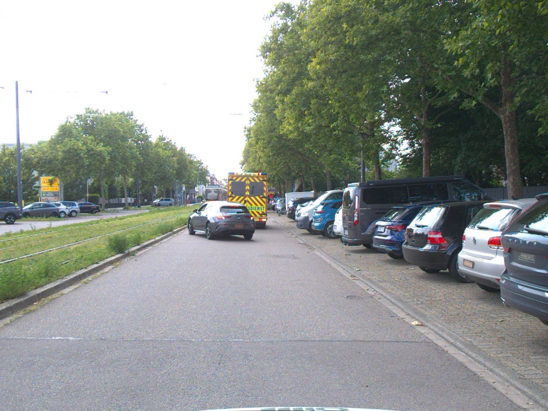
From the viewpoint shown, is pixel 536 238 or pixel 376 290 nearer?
pixel 536 238

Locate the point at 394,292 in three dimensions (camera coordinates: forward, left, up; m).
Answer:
(9.33, -2.04, -1.39)

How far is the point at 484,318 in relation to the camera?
7263 mm

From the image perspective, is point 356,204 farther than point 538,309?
Yes

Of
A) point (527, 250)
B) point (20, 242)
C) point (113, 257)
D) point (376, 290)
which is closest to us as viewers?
point (527, 250)

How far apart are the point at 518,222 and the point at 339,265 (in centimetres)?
765

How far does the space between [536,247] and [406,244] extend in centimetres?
577

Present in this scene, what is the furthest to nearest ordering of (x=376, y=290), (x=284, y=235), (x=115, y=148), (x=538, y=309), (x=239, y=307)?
(x=115, y=148), (x=284, y=235), (x=376, y=290), (x=239, y=307), (x=538, y=309)

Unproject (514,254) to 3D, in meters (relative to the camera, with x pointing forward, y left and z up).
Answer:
(6.12, -2.66, -0.52)

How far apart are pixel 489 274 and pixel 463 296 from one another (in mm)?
858

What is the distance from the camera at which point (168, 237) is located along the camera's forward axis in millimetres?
22054

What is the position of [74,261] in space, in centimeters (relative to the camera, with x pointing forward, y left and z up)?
(1232, 444, -119)

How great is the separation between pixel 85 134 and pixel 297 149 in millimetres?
29747

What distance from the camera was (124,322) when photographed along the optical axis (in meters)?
6.98

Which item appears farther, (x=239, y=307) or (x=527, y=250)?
(x=239, y=307)

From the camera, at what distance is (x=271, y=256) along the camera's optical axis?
51.6 feet

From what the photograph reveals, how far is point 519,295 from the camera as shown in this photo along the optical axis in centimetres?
577

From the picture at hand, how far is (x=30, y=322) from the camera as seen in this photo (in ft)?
22.6

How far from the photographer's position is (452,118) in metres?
35.8

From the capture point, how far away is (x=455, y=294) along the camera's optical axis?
29.5 feet

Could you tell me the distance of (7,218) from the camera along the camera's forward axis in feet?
130

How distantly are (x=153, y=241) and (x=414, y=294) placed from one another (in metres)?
11.5

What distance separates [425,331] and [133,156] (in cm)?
7355
